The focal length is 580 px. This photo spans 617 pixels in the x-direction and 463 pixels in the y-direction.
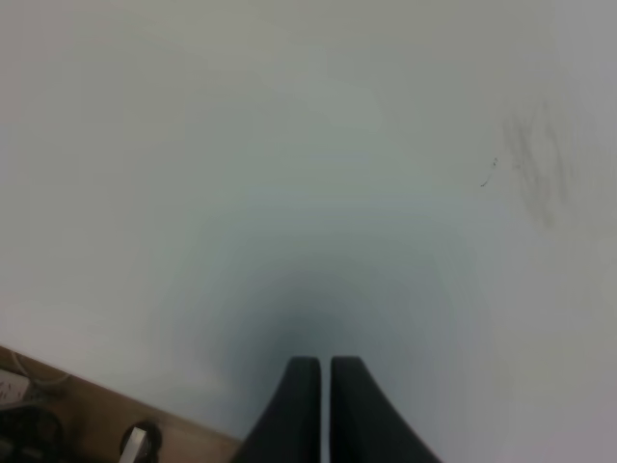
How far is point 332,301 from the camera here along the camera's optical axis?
0.930 ft

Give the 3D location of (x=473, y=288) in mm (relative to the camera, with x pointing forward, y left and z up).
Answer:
(293, -83, -30)

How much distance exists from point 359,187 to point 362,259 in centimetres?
3.7

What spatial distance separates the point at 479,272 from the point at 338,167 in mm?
88

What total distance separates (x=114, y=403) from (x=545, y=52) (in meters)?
0.284

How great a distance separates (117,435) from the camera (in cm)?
26.3

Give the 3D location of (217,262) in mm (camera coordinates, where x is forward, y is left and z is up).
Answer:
(282, 43, -17)

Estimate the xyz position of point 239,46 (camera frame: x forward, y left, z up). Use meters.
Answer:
(0.306, 0.035, 0.094)

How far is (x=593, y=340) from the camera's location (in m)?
0.294

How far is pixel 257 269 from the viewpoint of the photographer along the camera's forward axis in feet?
0.928

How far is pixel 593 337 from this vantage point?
0.294 meters

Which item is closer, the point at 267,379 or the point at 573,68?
the point at 267,379

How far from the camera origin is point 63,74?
29.4cm

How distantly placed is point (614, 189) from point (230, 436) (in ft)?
0.759

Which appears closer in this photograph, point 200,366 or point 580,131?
point 200,366

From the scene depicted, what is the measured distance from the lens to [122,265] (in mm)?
278

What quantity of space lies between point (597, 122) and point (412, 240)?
4.83 inches

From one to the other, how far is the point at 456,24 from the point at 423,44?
0.023 metres

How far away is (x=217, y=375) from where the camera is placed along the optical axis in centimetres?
27.2

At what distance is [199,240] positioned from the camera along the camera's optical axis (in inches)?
11.12

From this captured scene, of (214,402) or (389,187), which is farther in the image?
(389,187)
